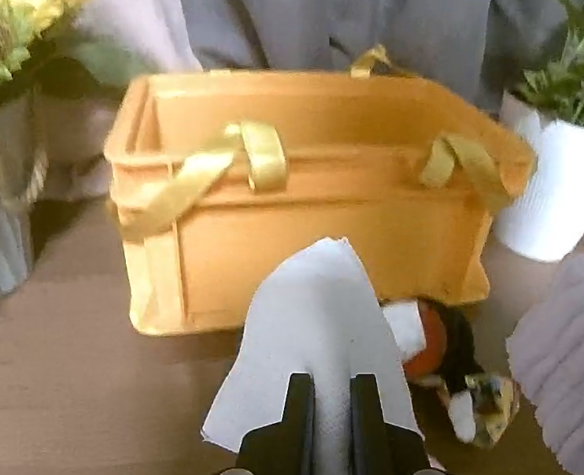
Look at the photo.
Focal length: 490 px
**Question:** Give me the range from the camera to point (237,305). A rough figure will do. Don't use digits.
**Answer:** three hundred forty-two millimetres

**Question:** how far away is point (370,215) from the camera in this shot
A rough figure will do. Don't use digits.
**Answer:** three hundred eighteen millimetres

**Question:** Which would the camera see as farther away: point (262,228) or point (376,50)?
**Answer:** point (376,50)

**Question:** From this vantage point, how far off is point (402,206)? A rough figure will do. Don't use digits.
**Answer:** three hundred eighteen millimetres

